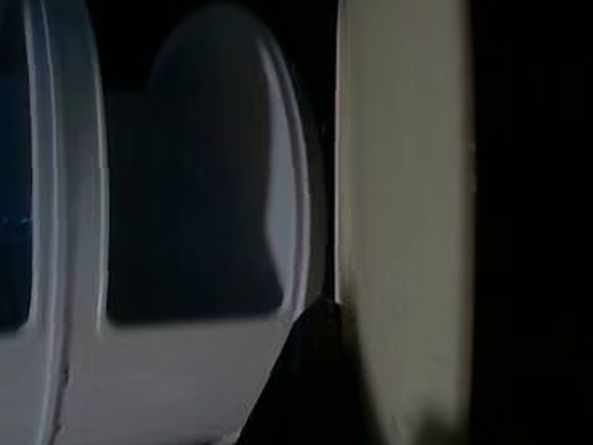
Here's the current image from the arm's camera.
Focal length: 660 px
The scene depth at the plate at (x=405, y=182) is 72 mm.
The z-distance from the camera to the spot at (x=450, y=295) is 60 mm.
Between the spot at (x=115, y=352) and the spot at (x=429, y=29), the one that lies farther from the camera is the spot at (x=115, y=352).
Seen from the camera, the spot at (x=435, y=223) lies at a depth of 64 mm.
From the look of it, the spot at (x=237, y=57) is 328 mm from the camera.
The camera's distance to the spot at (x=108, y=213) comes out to 255 mm.
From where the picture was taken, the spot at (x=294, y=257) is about 284 mm away.
